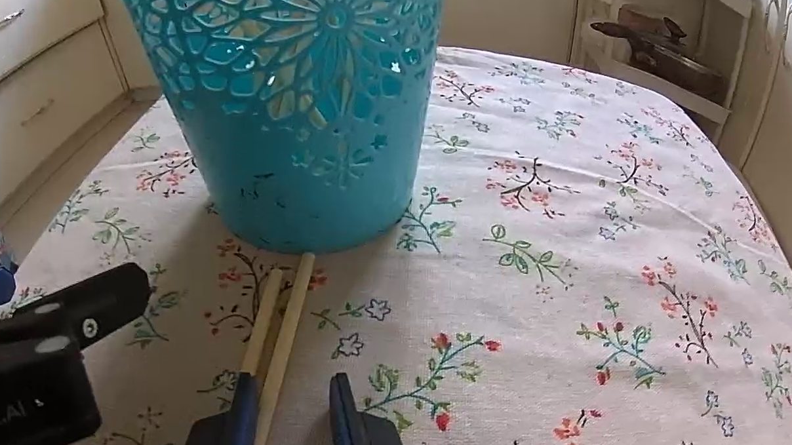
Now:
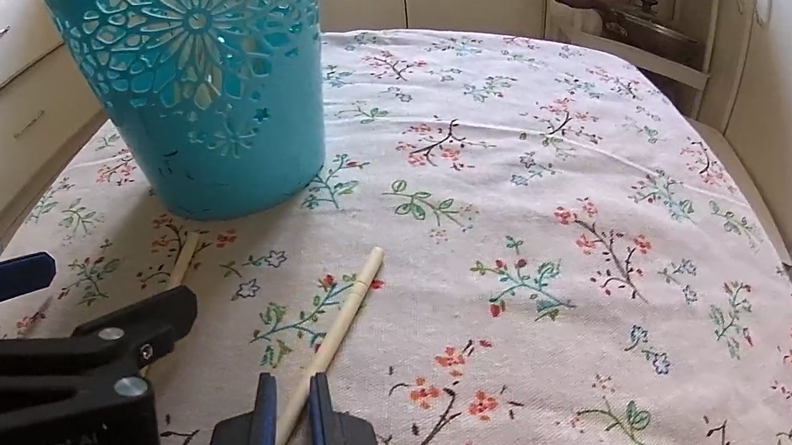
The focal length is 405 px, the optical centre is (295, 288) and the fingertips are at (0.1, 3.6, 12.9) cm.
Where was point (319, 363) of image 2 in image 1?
[443, 440]
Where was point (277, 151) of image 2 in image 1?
[378, 181]
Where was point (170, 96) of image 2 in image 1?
[281, 106]
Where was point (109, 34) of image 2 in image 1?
[213, 14]
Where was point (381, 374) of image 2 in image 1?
out of view
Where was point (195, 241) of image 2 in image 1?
[279, 280]
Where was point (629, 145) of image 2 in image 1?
[691, 198]
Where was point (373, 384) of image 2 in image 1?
out of view
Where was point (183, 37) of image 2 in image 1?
[315, 35]
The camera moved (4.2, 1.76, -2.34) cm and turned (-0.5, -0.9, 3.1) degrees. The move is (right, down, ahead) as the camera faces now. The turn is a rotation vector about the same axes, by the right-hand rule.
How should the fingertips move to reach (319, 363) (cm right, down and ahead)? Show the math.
Match in image 1: (443, 440)
Lens distortion: too large to triangulate
Estimated depth ≈ 13.5 cm
Right of the camera = (x − centre x) × depth / focal length = (319 − 295) × 13.5 / 405 = 0.8 cm
Down from the camera = (y − centre y) × depth / focal length = (363 − 288) × 13.5 / 405 = 2.5 cm
Offset = (right, down, depth) − fingertips = (0.8, 2.5, 13.5) − (0.1, 3.6, 12.9) = (0.7, -1.1, 0.6) cm
Would closing now pinch that exact spot? maybe
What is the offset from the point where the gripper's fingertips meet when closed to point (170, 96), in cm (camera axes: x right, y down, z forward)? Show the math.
Match in image 1: (281, 106)
Lens distortion: too large to triangulate
Estimated depth ≈ 13.7 cm
Right of the camera ≈ -4.8 cm
Down from the camera ≈ -7.4 cm
Offset = (right, down, depth) − fingertips = (-4.8, -7.4, 13.7) − (0.1, 3.6, 12.9) = (-4.9, -11.0, 0.8) cm
Would closing now pinch that exact spot? no
